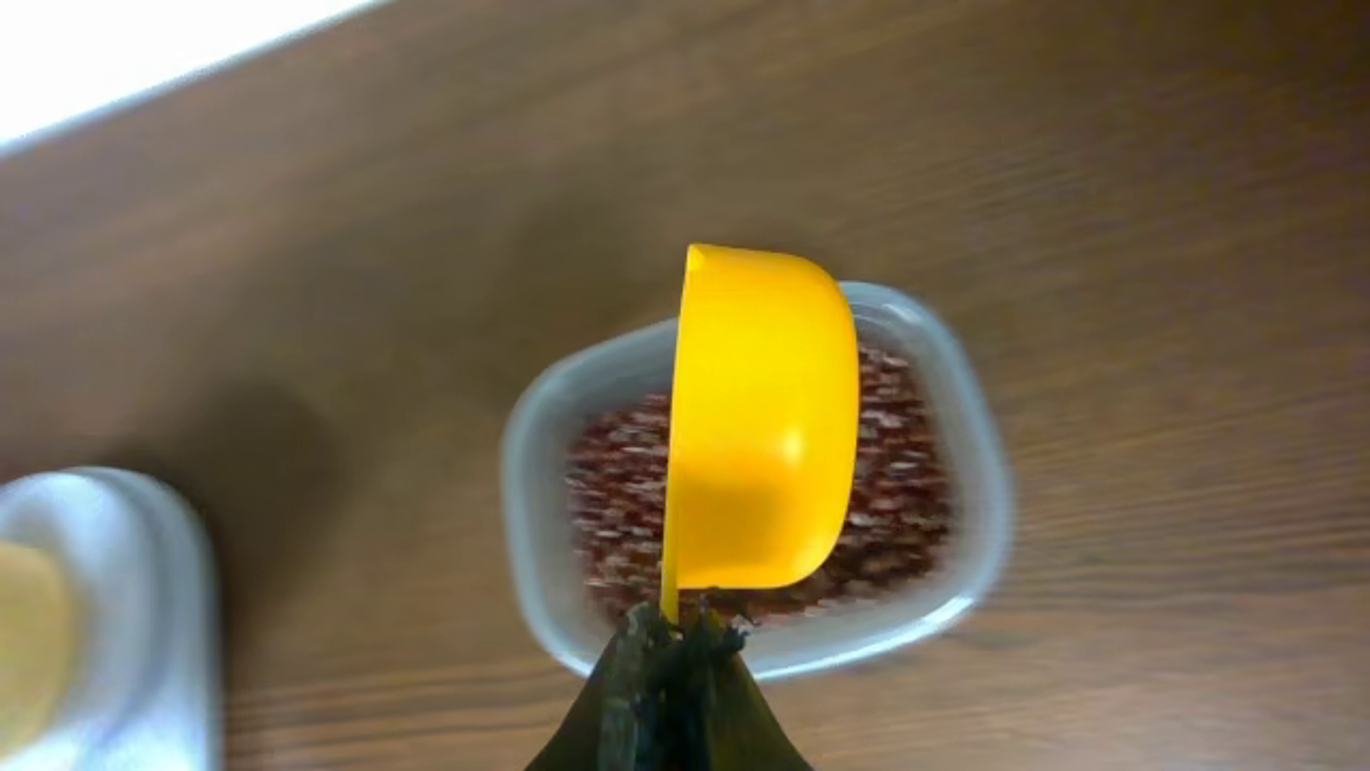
From the camera's view, does the white scale near (x=101, y=517) sit to the right or to the left of the yellow scoop near (x=767, y=386)?
Left
Is the yellow scoop near (x=767, y=386) less wide than 1.7 centimeters?
No
Where is the white scale near (x=101, y=517) vertically in the frame compared to the yellow scoop near (x=767, y=386), up or down?
Down
For the white scale near (x=101, y=517) to reach the yellow scoop near (x=767, y=386), which depth direction relative to the camera is needed: farther or closer?
Closer
